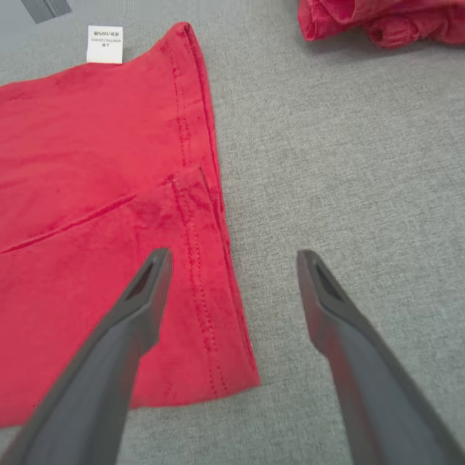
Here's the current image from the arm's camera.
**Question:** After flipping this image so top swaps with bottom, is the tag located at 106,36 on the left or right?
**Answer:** Left.

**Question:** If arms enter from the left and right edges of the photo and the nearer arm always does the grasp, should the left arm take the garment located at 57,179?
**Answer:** Yes.

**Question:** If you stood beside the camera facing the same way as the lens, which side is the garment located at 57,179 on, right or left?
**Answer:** Left.

